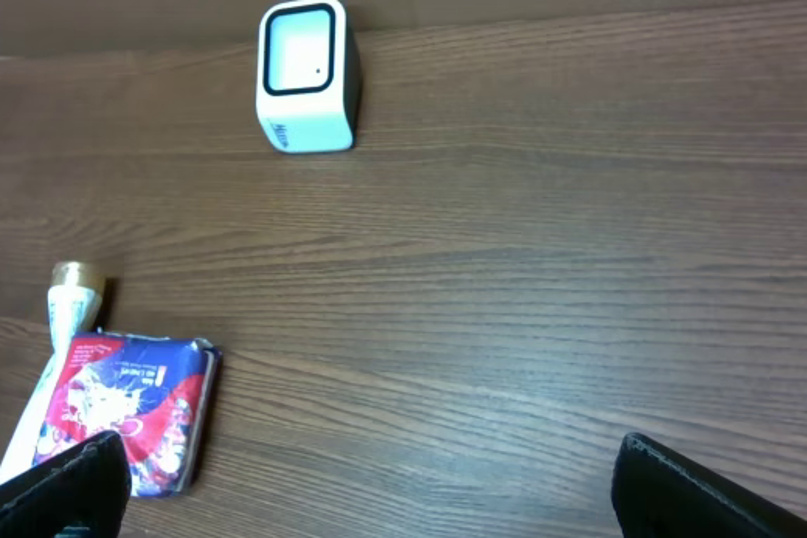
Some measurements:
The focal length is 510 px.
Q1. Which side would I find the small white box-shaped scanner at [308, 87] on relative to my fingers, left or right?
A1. Left

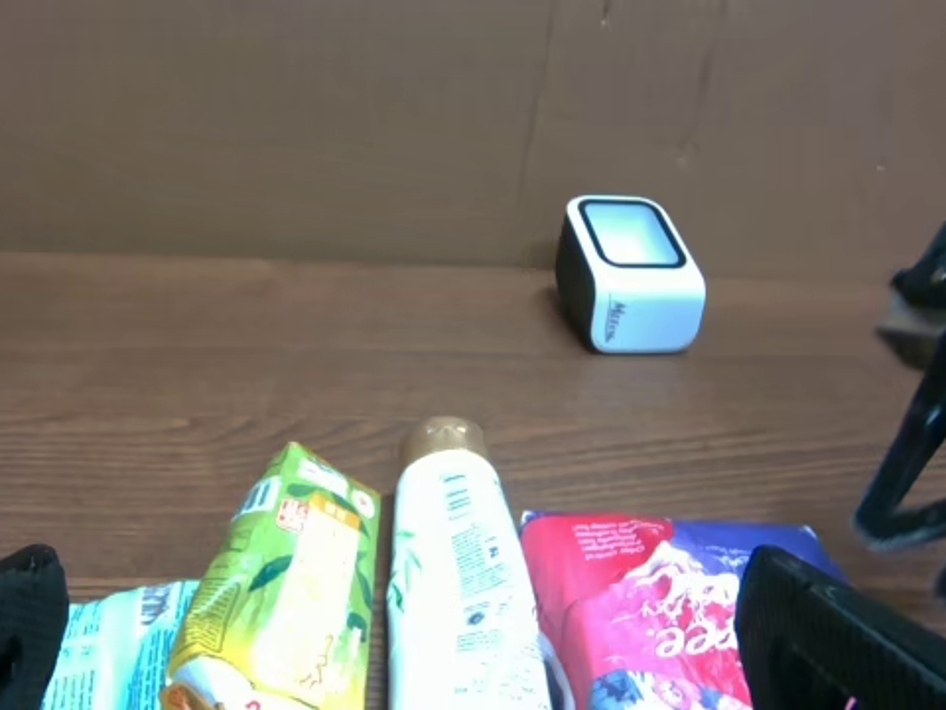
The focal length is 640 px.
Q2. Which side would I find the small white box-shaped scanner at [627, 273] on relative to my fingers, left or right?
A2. Right

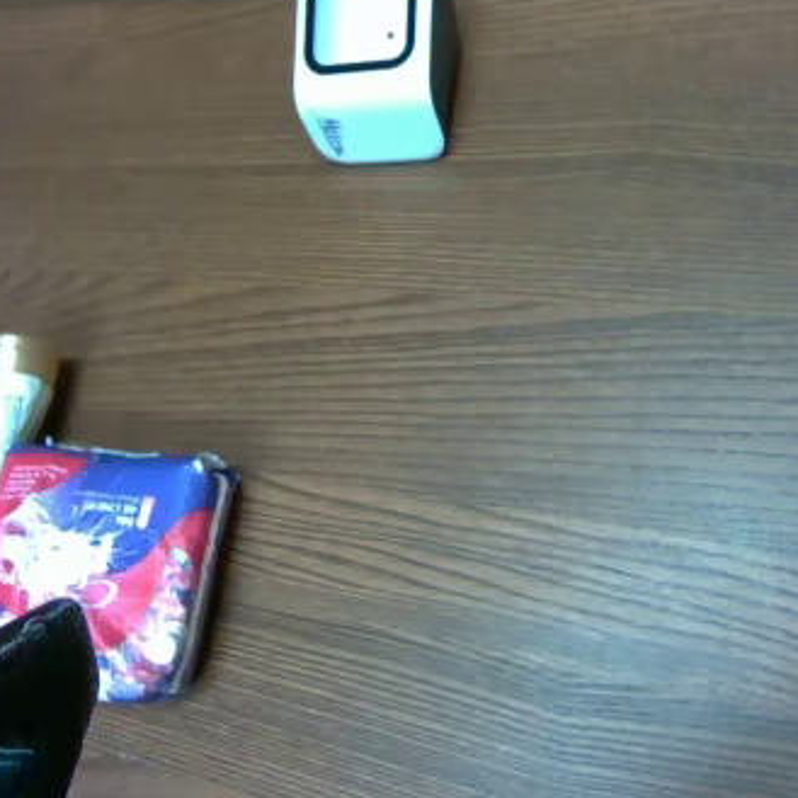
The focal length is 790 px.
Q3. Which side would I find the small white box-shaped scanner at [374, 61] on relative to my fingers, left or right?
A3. Left

